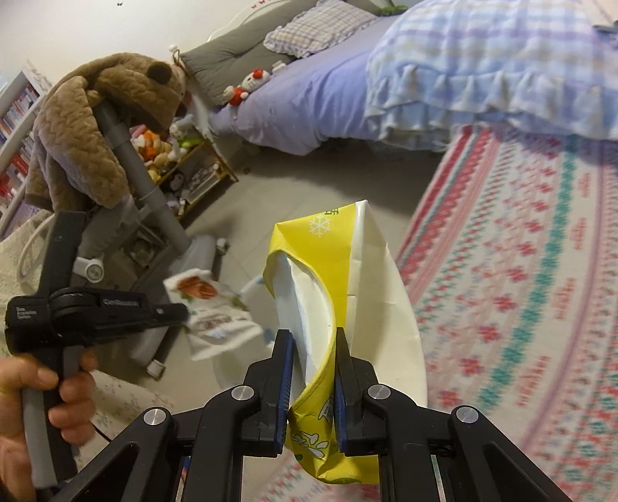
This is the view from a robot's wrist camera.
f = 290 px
How far apart, point to point, are the spot at pixel (388, 21) and the spot at pixel (279, 68)? (in mm) 765 millimetres
Where in the image can you see a patterned cloth? If something is missing from the image, reply "None". (521, 290)
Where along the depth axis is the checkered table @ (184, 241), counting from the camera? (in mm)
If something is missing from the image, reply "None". None
Can you see the toy shelf? Return a boolean. true
